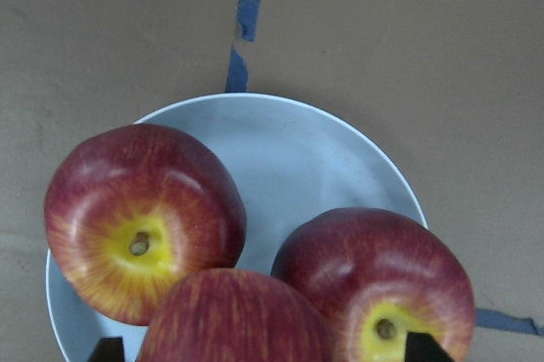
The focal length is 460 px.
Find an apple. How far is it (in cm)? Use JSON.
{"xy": [144, 211], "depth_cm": 15.9}
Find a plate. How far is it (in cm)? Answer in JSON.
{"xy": [297, 163], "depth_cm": 21.9}
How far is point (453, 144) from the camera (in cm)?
22.2
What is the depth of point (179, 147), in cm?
16.8
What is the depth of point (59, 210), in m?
0.162
